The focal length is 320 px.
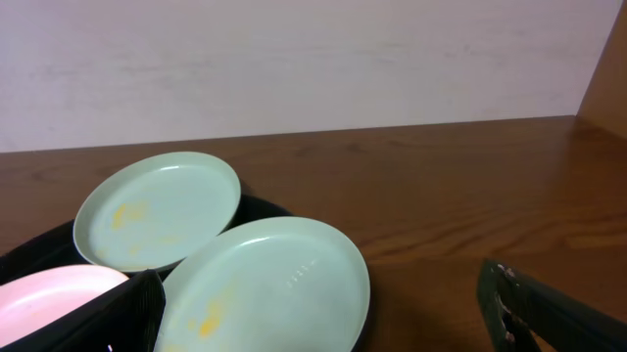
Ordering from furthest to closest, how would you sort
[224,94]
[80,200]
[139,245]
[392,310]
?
[224,94]
[80,200]
[139,245]
[392,310]

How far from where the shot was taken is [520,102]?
622 millimetres

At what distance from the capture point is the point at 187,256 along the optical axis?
0.304 meters

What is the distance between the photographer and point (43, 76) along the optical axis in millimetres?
525

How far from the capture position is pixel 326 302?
0.911 ft

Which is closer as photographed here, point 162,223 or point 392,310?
point 392,310

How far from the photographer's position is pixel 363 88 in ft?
1.906

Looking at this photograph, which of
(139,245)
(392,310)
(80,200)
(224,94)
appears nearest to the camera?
(392,310)

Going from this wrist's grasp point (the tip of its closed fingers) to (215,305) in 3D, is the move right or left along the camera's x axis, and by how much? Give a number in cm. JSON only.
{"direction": "left", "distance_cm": 8.5}

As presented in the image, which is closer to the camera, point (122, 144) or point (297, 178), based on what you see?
point (297, 178)

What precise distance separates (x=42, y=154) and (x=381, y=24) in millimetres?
656

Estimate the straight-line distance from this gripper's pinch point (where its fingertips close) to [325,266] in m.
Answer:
0.217

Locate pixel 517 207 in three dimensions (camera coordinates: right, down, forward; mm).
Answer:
(257, 41, 392)

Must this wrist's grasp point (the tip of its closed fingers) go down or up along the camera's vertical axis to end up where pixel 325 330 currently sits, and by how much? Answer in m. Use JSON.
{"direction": "down", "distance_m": 0.092}

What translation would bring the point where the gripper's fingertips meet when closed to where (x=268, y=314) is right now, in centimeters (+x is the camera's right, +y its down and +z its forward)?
(-3.6, 8.6, 17.8)

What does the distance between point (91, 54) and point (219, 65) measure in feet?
0.670

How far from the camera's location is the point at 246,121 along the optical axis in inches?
23.49

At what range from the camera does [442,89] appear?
595 mm

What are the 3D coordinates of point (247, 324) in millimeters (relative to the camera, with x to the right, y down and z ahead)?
(-53, 126, 266)

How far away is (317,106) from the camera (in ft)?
1.942

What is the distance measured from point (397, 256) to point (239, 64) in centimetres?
40.4

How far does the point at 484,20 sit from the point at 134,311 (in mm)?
641

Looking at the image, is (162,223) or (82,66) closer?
(162,223)

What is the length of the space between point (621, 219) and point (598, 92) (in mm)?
360

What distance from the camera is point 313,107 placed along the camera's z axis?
1.944 feet

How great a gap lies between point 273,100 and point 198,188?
0.235m

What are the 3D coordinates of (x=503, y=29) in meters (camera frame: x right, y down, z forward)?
(0.334, -0.252, 0.546)
